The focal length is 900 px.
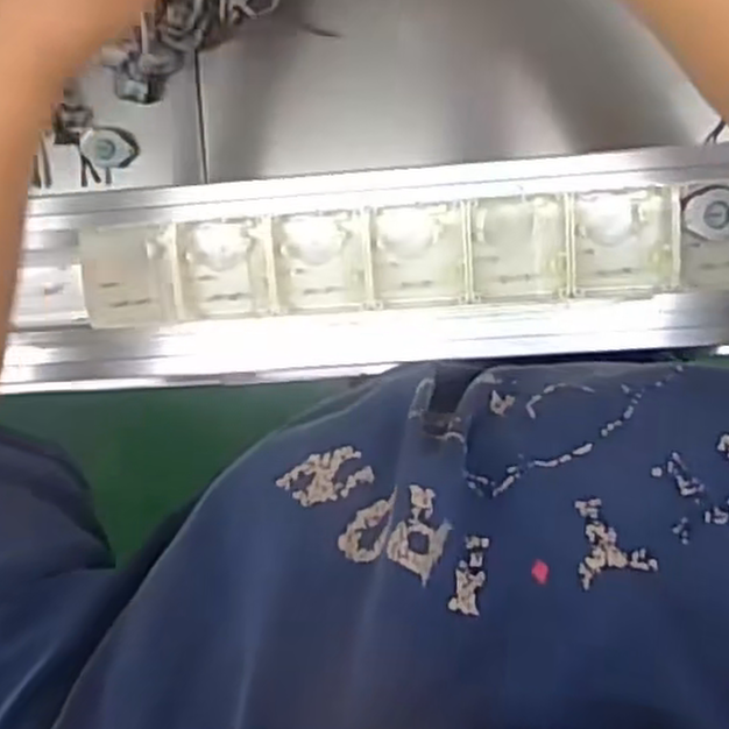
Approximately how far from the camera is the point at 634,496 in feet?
0.934

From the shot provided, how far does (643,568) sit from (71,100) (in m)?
0.522

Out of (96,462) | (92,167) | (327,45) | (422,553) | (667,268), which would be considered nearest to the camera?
(422,553)

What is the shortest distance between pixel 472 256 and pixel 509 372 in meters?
0.085

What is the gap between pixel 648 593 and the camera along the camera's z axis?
0.254 meters

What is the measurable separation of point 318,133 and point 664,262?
1.292ft

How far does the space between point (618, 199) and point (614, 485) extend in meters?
0.215

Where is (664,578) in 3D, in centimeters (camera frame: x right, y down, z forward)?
(8.7, 6.2, 25.6)

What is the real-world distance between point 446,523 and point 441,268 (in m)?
0.197

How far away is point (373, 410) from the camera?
0.365 meters

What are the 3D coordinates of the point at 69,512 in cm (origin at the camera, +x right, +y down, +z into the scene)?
(-10.7, 5.4, 32.5)

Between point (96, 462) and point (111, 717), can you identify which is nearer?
point (111, 717)

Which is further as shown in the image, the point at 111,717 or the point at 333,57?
the point at 333,57

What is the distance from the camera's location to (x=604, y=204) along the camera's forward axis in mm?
464

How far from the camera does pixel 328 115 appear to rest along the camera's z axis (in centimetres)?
75.2

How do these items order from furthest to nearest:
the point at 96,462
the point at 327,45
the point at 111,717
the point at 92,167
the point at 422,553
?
the point at 327,45 > the point at 92,167 > the point at 96,462 > the point at 422,553 > the point at 111,717

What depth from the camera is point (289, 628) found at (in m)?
0.273

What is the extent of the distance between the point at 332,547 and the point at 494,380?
0.117 m

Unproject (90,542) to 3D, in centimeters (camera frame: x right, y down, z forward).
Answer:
(-9.6, 6.2, 31.4)

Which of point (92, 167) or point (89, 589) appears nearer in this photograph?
point (89, 589)

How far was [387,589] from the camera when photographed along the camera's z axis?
0.918ft

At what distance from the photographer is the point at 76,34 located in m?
0.372

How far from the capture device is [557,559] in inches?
10.82
